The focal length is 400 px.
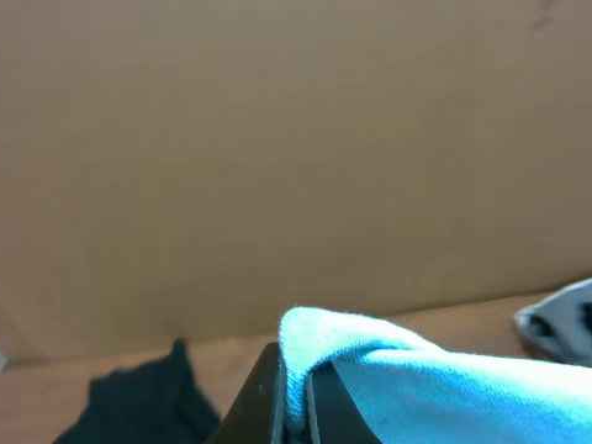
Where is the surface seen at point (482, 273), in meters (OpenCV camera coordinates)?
(0.376, 0.103, 0.799)

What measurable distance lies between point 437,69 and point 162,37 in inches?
13.69

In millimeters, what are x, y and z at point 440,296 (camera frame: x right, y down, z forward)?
(300, 154, 825)

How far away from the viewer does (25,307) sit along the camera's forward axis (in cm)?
70.0

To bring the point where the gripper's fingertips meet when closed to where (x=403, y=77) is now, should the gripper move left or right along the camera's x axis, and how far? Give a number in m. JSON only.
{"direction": "right", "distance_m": 0.143}

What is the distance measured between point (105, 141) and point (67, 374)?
0.51 metres

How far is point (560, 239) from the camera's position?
770 mm

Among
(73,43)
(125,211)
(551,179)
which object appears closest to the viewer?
(73,43)

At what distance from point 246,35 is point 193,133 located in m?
0.14

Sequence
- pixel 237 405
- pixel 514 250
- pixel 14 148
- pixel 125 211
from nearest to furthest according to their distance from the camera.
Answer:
pixel 237 405 → pixel 14 148 → pixel 125 211 → pixel 514 250

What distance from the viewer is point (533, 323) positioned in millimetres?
721

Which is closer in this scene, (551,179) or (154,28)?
(154,28)

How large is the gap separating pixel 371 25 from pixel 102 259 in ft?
1.74

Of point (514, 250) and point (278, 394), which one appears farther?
point (514, 250)

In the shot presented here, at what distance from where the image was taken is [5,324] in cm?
72.3

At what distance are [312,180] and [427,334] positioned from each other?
0.41m

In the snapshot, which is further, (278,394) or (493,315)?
(493,315)

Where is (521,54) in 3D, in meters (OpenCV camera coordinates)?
(0.303, -0.225, 0.532)

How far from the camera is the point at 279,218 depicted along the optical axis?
2.114ft

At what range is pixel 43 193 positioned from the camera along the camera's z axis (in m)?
0.56

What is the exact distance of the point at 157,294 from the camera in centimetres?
71.5

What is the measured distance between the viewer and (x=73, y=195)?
0.57 meters

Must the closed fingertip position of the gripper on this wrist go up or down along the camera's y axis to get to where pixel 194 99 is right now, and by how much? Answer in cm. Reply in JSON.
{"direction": "up", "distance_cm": 18.9}

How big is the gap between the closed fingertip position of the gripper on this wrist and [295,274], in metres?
0.63

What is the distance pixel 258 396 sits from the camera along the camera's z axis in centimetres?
6.8

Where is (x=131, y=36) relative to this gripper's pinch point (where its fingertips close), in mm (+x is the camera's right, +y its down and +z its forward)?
(-187, -245, 360)

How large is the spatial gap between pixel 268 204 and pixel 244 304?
0.23m
